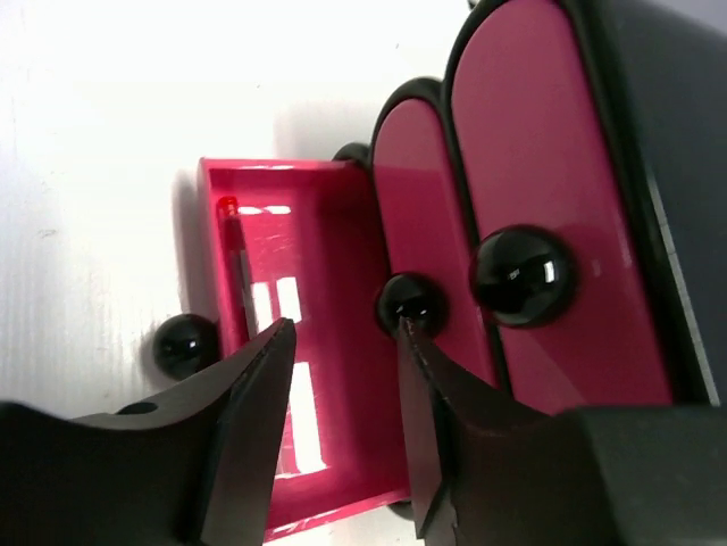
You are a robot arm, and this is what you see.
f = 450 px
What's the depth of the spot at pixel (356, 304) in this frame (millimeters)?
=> The camera is separated from the spot at pixel (356, 304) by 261 millimeters.
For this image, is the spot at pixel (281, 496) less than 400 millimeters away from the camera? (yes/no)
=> Yes
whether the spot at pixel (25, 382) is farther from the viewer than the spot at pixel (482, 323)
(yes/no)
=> Yes
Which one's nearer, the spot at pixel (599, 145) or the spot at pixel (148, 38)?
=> Between the spot at pixel (599, 145) and the spot at pixel (148, 38), the one that comes first in depth is the spot at pixel (599, 145).
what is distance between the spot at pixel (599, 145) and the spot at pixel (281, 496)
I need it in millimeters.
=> Going straight from the spot at pixel (599, 145) to the spot at pixel (281, 496) covers 197 millimeters.
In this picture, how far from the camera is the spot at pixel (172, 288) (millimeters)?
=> In this image, the depth of the spot at pixel (172, 288) is roughly 225 millimeters.
